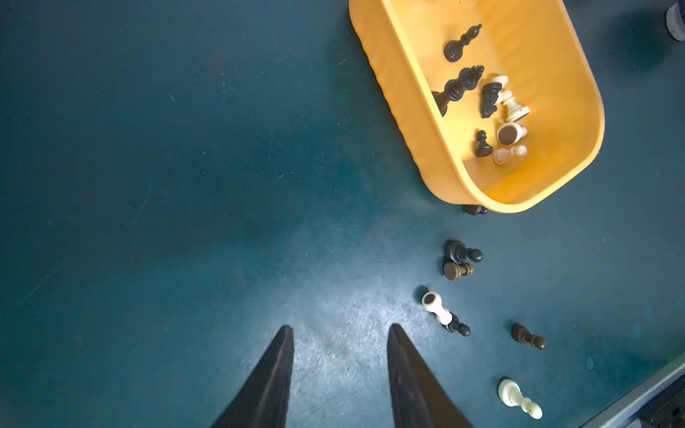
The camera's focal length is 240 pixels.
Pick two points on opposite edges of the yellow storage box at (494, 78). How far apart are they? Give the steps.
Real size ≈ 16.4 cm
Edge pixels: (397, 122), (578, 42)
Apparent size = sqrt((578 - 397)^2 + (122 - 42)^2) = 198 px
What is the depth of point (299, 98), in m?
0.208
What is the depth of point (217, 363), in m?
0.178
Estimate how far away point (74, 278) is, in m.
0.161
